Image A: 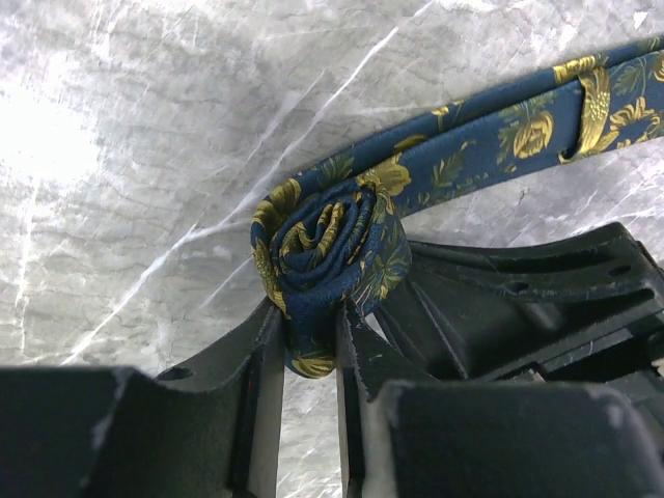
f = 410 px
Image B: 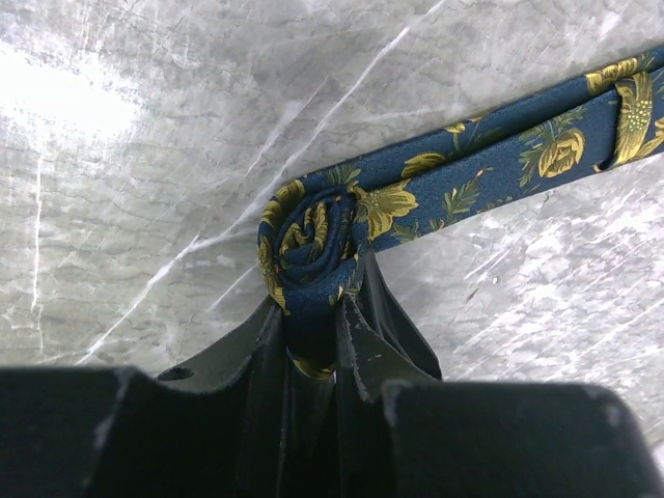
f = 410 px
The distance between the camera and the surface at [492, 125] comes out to 0.178 meters.
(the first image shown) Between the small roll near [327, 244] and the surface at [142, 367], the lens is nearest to the small roll near [327, 244].
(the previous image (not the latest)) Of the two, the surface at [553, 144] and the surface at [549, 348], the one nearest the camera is the surface at [549, 348].
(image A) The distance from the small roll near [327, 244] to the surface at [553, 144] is 0.143 meters.
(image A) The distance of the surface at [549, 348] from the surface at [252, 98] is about 0.148 meters.
